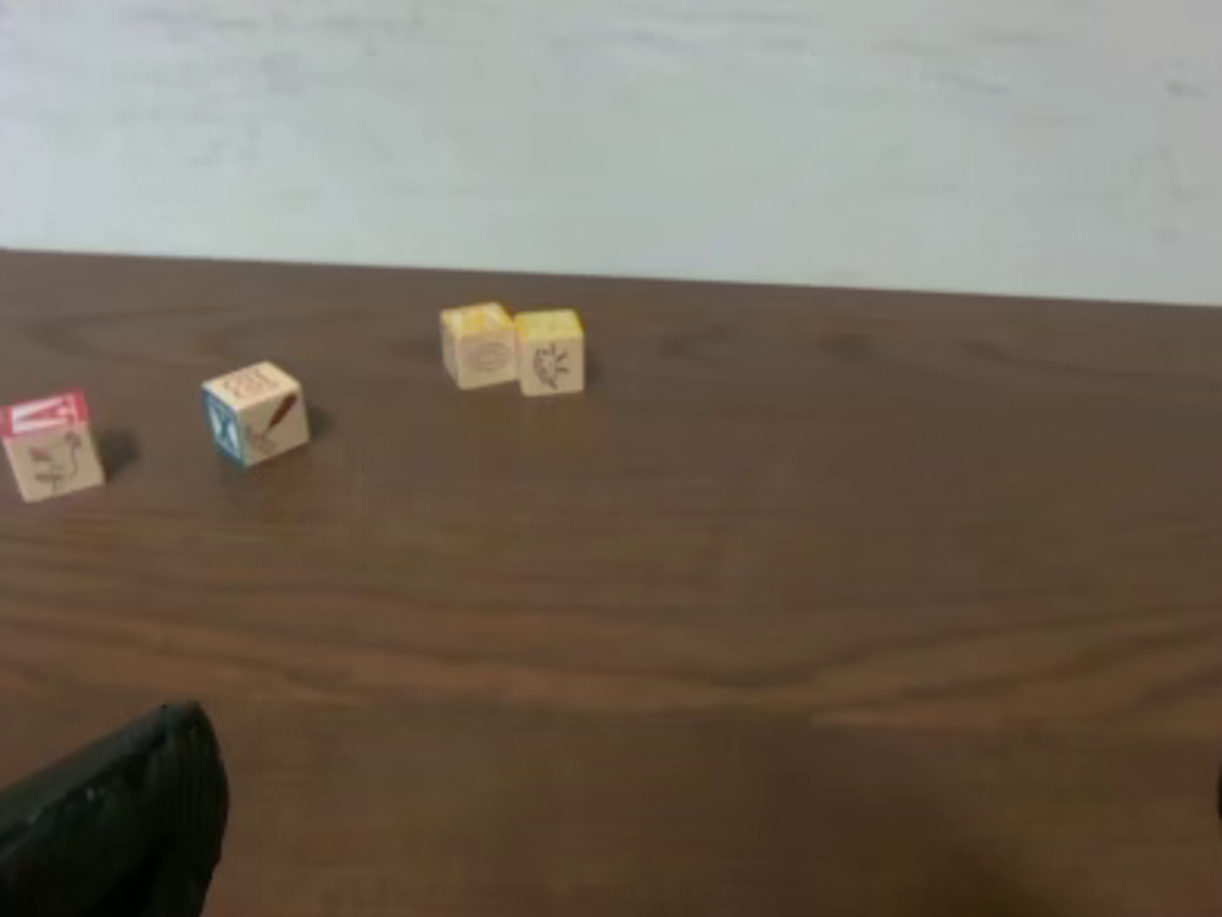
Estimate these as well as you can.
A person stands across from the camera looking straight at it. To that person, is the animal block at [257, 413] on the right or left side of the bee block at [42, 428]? left
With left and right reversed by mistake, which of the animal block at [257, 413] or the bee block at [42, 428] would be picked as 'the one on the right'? the bee block
